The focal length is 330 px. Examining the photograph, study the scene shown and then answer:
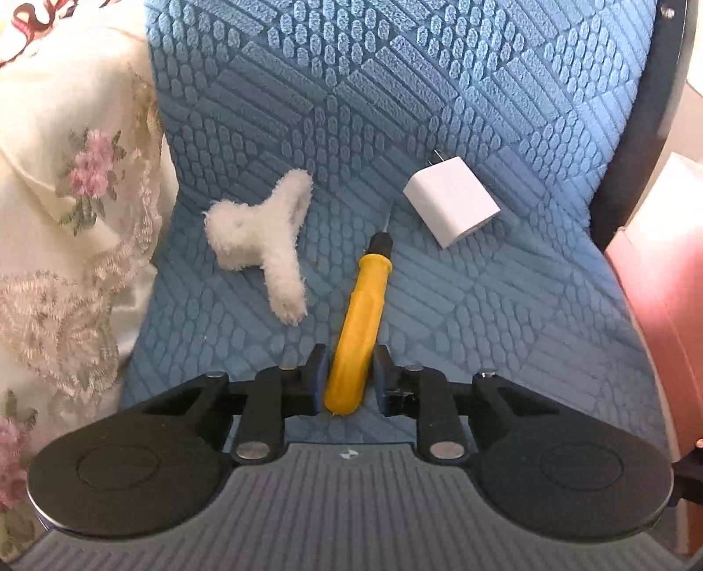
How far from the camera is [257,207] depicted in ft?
0.621

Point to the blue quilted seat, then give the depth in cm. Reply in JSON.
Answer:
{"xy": [505, 330], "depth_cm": 19.0}

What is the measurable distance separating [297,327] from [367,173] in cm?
12.6

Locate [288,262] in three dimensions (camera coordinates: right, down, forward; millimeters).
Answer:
(-34, -8, 175)

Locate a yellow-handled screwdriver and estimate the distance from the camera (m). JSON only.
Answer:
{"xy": [358, 325], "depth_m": 0.166}

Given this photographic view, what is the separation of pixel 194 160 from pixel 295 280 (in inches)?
4.81

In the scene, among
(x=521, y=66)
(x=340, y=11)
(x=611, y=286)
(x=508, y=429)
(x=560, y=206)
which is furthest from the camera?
(x=560, y=206)

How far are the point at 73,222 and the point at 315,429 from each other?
0.541 ft

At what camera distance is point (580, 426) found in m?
0.058

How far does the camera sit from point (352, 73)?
0.586 ft

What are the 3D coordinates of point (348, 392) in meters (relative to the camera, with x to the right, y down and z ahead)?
(-0.002, 0.055, 0.150)

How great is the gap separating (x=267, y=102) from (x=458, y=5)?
0.138 meters

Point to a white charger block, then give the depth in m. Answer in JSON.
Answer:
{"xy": [452, 206], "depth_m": 0.211}

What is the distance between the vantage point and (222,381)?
0.090 meters

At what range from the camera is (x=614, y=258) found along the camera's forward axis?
22.4cm

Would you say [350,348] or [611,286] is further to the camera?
[611,286]

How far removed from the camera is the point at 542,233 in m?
0.232

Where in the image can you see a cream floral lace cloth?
[66, 197]

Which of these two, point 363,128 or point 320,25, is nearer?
point 320,25

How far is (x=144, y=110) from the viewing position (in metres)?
0.169

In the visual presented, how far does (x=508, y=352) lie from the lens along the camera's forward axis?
0.180 metres
